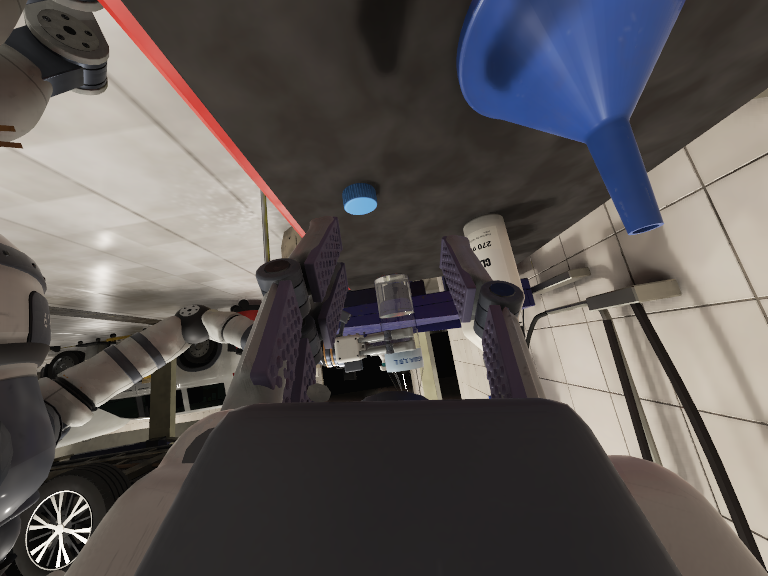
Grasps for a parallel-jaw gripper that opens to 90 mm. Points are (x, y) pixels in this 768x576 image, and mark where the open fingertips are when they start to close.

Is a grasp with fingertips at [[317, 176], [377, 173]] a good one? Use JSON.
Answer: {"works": false, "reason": "misses"}

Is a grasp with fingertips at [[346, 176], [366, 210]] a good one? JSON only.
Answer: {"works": true}

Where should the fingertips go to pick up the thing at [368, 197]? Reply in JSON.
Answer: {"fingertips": [[332, 198], [385, 191]]}

